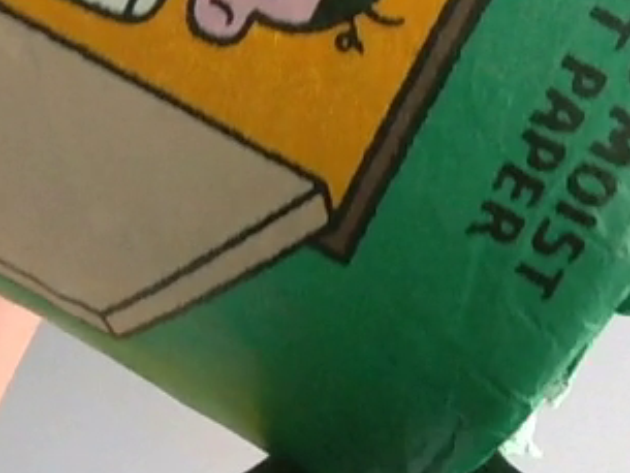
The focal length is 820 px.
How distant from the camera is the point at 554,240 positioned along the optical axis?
0.258ft

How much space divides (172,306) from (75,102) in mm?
24

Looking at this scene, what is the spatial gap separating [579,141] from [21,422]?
474mm

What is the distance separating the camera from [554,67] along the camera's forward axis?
2.99 inches

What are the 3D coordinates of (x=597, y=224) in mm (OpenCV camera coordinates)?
(28, -1, 77)

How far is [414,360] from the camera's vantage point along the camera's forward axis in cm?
8.7

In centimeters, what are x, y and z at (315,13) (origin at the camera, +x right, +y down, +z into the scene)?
(0.0, -2.1, 7.9)

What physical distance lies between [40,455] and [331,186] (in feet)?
1.517

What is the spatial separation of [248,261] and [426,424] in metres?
0.027

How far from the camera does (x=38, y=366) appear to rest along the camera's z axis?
488 millimetres

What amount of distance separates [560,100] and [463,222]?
15 mm

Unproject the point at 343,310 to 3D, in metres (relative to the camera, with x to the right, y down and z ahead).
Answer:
(0.003, 0.008, 0.086)

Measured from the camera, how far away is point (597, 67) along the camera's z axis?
7.5cm

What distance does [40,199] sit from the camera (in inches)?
3.62

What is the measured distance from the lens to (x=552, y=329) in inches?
3.17

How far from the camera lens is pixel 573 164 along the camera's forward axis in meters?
0.077

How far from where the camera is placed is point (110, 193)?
0.291ft
